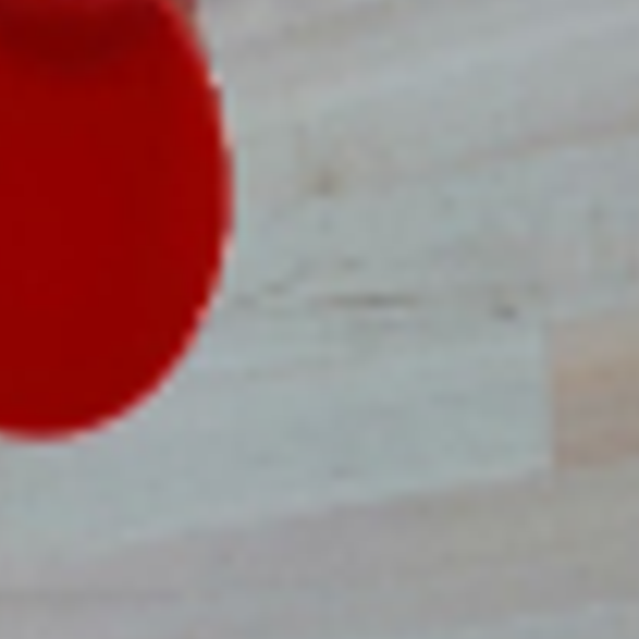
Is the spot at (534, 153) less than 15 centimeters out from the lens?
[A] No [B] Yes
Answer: [A] No
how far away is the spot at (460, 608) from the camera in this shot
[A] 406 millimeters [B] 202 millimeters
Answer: [A] 406 millimeters
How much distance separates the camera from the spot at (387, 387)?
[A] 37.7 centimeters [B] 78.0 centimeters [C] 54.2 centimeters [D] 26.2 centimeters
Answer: [A] 37.7 centimeters
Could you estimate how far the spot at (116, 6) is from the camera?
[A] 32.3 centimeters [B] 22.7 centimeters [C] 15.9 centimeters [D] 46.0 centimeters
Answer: [A] 32.3 centimeters
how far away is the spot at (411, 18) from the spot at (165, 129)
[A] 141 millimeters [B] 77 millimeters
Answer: [B] 77 millimeters
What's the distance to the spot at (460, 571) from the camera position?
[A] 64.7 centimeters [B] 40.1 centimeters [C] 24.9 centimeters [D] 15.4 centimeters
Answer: [B] 40.1 centimeters
